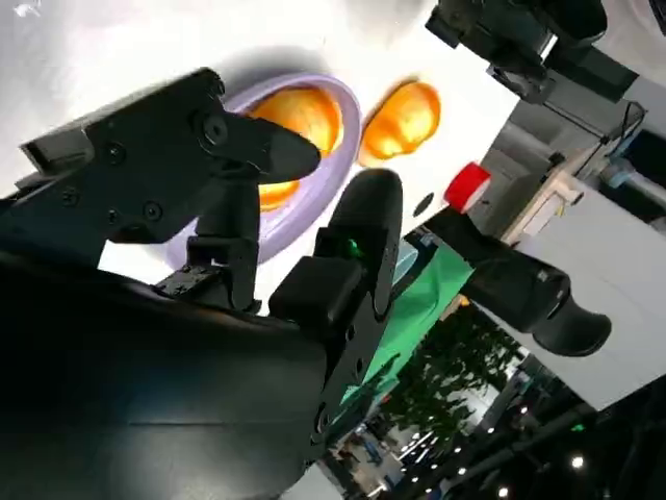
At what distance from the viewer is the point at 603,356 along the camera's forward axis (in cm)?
226.2

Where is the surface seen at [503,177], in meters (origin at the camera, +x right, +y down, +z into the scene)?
(0.910, -0.408, 2.179)

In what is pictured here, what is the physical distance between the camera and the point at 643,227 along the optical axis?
6.232ft

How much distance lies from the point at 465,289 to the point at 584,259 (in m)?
1.011

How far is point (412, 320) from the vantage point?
1107 mm

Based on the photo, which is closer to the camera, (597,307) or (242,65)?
(242,65)

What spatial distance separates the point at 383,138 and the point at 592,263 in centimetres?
210.4

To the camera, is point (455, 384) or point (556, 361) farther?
point (455, 384)

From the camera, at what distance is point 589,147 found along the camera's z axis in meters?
2.099

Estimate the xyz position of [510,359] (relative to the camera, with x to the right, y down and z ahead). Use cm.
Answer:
(177.4, 106.6, 406.7)

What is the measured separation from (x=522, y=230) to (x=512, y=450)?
3.357 metres

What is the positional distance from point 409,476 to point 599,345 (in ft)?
10.822

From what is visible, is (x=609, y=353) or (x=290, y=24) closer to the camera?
(x=290, y=24)

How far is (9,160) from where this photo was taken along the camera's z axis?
195 millimetres

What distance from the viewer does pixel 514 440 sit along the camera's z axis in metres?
4.322

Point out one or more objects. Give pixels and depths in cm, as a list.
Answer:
- bread (297, 119): 27.5 cm
- plate (303, 214): 40.8 cm

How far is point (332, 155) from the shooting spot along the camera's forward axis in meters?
0.381

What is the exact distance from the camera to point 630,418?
374.5 cm
